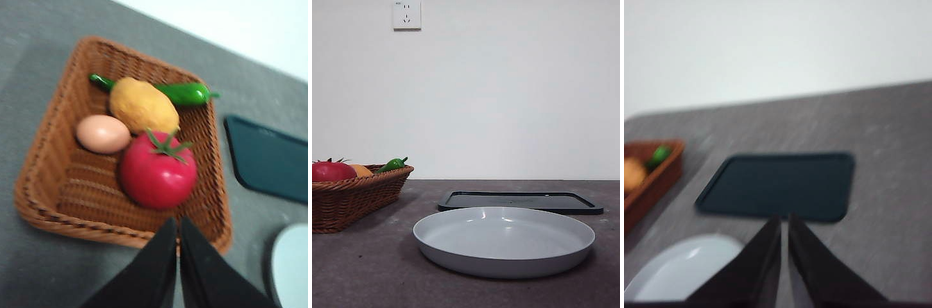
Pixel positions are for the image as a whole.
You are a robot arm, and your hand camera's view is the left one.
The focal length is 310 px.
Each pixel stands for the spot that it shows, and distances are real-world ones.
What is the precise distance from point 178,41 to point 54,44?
0.913 feet

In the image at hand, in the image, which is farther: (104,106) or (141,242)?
(104,106)

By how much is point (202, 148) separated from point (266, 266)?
0.530ft

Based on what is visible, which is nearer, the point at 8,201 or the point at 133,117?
the point at 8,201

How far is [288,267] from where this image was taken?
37.8 cm

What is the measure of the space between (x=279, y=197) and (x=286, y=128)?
20.5cm

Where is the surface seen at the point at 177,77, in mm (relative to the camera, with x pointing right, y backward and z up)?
(35, -470, 115)

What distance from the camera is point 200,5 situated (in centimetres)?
67.1

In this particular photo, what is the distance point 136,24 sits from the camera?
639mm

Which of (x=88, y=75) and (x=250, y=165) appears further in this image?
(x=250, y=165)

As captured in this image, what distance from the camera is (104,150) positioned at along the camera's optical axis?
36.0 cm

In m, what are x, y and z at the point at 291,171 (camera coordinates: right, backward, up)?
(0.231, -0.515, -0.030)

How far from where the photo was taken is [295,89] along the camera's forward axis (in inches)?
29.97

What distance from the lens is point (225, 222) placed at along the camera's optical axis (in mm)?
301

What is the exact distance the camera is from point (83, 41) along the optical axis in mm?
417

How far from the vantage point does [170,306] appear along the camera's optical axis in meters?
0.104

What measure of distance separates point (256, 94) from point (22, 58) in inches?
17.73
